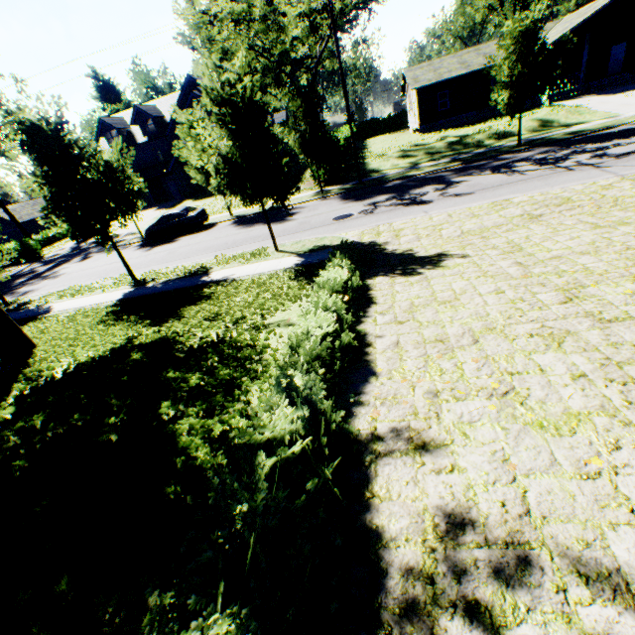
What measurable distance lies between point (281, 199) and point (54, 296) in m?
12.9

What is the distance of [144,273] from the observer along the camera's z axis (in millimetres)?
15289

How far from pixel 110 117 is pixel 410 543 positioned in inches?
2035

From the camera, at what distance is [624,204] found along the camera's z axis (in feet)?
28.4

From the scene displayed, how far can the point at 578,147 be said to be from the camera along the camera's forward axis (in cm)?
1548

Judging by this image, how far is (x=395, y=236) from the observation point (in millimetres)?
10945

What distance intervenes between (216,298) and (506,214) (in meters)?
9.48

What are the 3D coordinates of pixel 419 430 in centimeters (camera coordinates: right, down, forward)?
(109, 121, 341)

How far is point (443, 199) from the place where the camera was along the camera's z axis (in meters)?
13.5

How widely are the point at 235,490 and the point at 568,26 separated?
134 feet

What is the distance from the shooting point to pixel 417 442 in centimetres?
328

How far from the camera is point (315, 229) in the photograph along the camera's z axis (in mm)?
14617

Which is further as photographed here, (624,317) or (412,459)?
(624,317)

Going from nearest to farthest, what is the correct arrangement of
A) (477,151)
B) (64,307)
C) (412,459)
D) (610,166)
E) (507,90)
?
(412,459), (610,166), (64,307), (507,90), (477,151)

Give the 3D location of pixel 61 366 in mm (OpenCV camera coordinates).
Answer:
(-5879, 1126, 7277)

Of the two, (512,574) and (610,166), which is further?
(610,166)

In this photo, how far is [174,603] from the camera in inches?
76.4

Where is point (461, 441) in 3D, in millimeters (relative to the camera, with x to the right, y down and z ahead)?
(1439, 1231, 3164)

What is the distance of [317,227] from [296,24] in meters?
15.4

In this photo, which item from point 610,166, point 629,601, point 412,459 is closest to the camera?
point 629,601

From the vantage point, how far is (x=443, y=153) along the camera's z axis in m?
23.9

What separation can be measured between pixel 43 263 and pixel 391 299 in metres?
33.6
